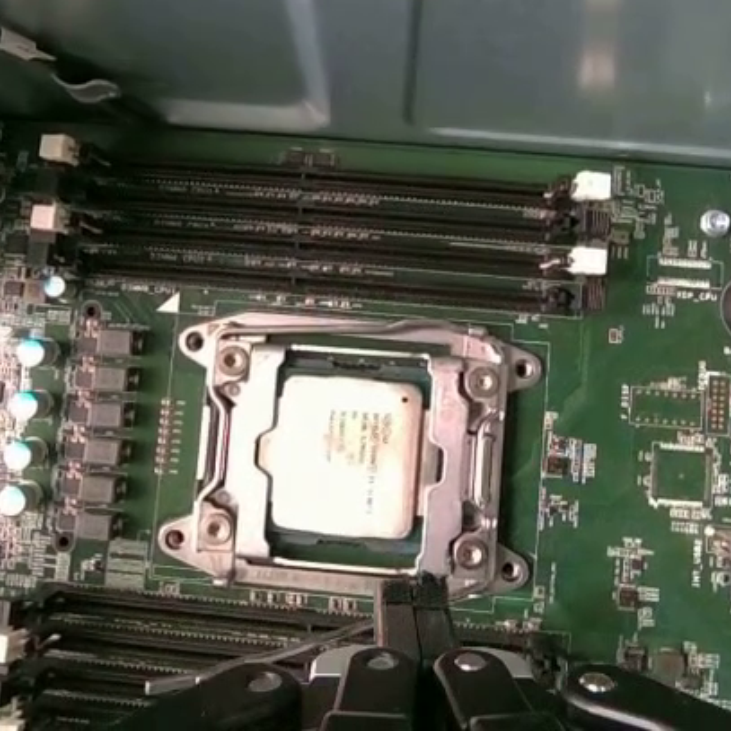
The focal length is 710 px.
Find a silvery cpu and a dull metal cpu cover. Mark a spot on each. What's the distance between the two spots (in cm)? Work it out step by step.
Silvery cpu: at (338, 448), depth ~ 19.3 cm
Dull metal cpu cover: at (466, 431), depth ~ 19.3 cm
Offset in the image plane ~ 3.5 cm
Depth offset = 19.3 - 19.3 = 0.0 cm
Straight-line distance = sqrt(offset in the image plane**2 + depth offset**2) = sqrt(3.5**2 + 0.0**2) = 3.5 cm
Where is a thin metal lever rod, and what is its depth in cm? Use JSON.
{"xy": [300, 649], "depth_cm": 18.3}
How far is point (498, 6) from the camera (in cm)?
13.6
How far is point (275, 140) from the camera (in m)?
0.21
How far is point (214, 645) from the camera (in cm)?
19.4
